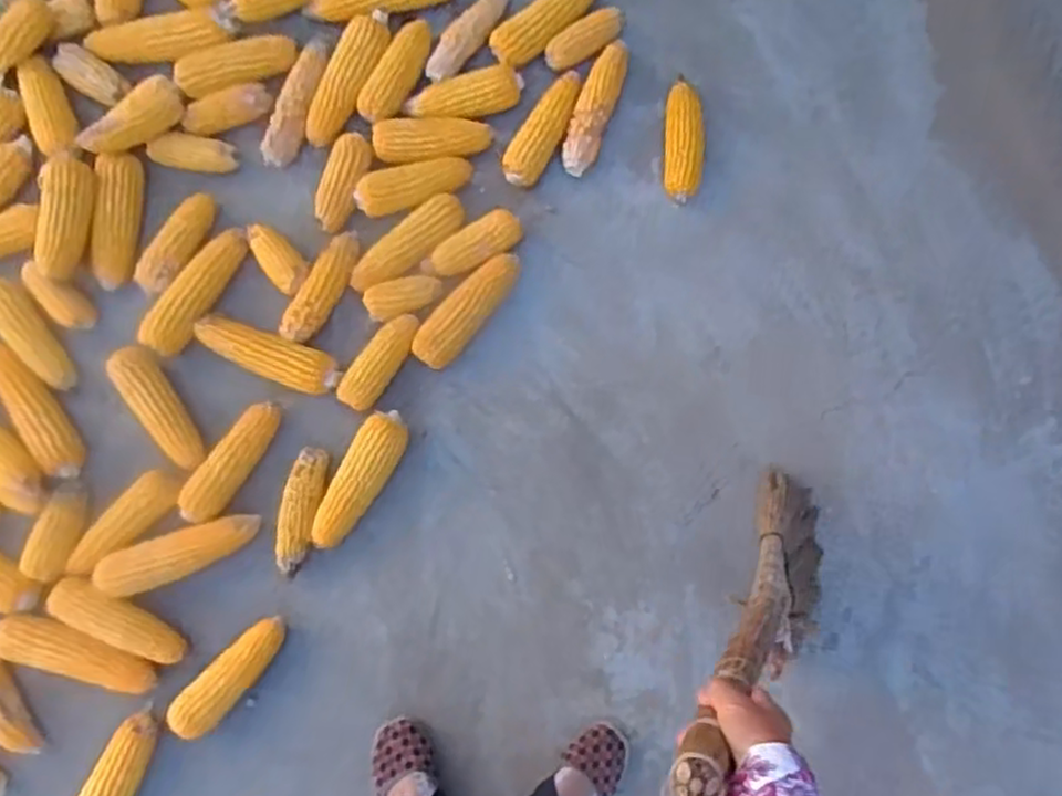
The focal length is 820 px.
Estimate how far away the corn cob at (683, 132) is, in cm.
119.0
